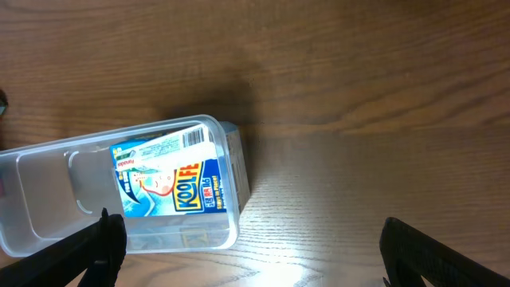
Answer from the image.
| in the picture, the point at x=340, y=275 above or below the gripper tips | below |
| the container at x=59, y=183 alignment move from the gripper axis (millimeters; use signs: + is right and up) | -316, -162 |
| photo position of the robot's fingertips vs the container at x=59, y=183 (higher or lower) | lower |
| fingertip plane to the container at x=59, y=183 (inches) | 11 |
